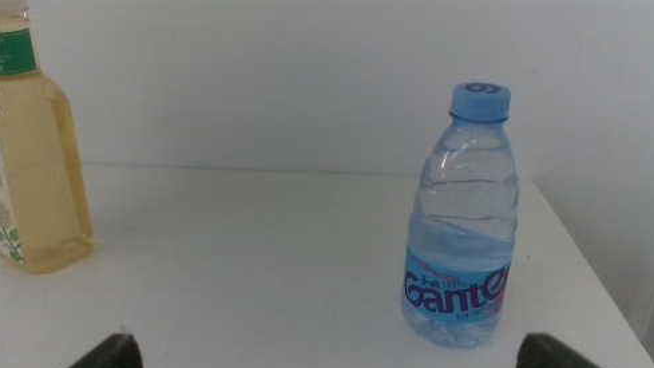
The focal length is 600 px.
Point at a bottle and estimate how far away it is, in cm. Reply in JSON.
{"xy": [462, 230], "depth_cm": 35.4}
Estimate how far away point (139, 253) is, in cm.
48.7
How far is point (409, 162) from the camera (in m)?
0.63
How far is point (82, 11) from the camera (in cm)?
57.4
